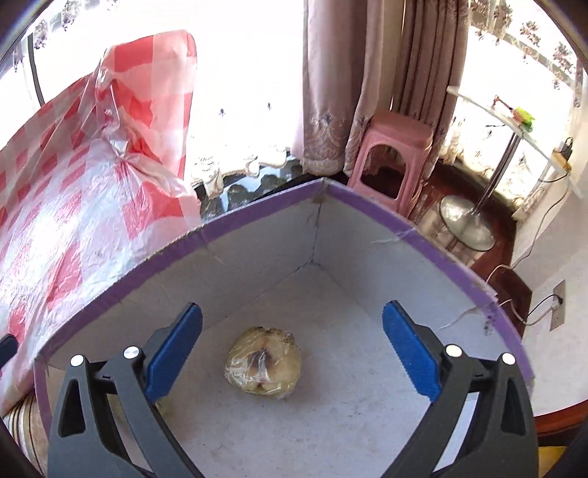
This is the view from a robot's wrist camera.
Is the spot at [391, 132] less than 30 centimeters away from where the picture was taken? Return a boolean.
False
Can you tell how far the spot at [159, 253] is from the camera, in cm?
~12.7 centimeters
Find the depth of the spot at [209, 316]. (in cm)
~19.7 centimeters
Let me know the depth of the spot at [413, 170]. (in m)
~0.797 meters
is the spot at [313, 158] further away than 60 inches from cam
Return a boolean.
False
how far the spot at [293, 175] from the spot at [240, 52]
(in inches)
~26.9 inches
